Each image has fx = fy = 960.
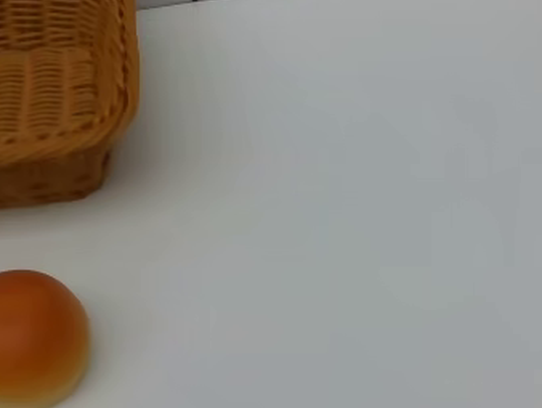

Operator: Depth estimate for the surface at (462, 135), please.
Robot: 56.0 cm
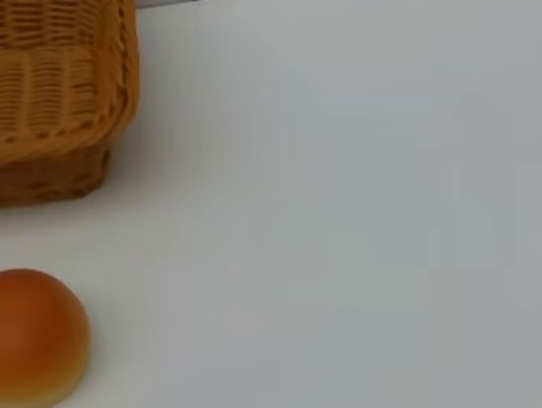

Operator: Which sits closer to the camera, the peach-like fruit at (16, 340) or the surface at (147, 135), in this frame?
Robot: The peach-like fruit at (16, 340)
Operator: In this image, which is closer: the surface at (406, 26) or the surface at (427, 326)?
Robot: The surface at (427, 326)
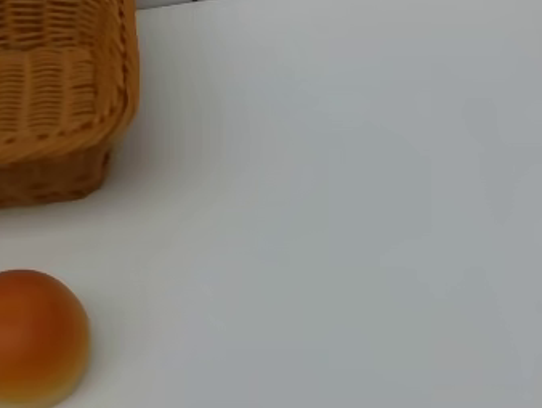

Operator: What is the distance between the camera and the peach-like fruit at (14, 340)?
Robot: 41.5 cm
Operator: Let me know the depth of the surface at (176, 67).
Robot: 62.1 cm
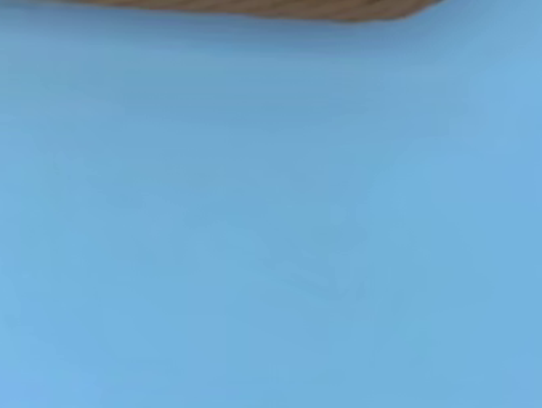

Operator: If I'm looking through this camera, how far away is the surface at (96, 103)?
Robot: 38.4 cm
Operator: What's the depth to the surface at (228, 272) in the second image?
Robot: 49.4 cm
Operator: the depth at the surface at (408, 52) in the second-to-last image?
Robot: 61.8 cm
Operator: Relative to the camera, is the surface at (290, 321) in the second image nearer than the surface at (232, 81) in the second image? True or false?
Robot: True
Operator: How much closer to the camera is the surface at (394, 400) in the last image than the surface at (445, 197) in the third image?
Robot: 16.5 cm
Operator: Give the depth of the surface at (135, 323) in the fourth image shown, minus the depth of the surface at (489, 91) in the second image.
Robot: -21.7 cm
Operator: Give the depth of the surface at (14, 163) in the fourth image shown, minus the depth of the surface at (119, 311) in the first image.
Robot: -10.0 cm
